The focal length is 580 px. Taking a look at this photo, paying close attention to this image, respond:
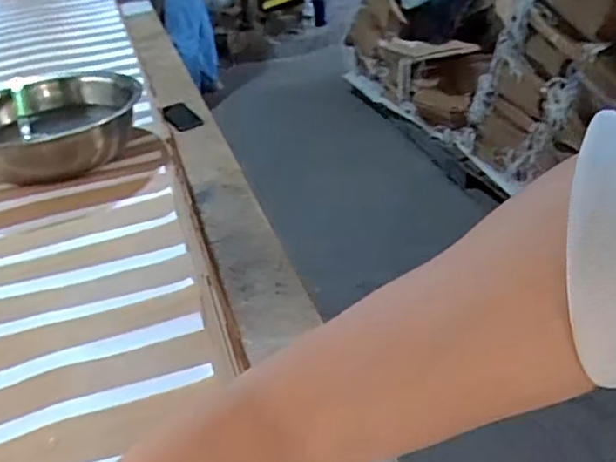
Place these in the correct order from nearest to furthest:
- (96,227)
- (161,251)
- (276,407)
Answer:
(276,407) → (161,251) → (96,227)

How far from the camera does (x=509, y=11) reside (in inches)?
96.21

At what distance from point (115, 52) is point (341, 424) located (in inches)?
69.28

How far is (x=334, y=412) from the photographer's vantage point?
295mm

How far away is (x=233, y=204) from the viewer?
1.32 metres

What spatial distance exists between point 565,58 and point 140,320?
202.0cm

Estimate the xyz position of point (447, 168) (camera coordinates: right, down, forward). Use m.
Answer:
(0.638, -0.285, 2.643)

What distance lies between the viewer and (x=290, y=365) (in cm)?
31.5

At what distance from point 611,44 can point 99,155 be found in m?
1.71

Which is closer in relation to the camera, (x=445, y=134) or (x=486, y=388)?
(x=486, y=388)

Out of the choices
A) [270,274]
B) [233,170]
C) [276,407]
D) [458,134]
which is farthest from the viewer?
[458,134]

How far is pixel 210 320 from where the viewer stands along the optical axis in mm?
737

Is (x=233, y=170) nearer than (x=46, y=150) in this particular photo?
No

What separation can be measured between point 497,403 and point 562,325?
0.161 feet

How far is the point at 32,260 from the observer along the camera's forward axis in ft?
2.92

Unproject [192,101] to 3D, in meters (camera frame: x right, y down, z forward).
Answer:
(-0.351, -0.394, 1.761)

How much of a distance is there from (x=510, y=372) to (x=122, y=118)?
101.1 centimetres

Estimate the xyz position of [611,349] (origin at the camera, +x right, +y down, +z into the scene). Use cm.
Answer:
(11.4, 4.4, 21.7)

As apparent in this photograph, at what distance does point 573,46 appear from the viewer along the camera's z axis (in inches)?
86.61

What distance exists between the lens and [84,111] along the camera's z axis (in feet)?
4.08

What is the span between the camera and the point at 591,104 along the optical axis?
199.1cm

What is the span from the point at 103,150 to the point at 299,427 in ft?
3.00

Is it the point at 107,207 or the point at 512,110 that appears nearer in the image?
the point at 107,207
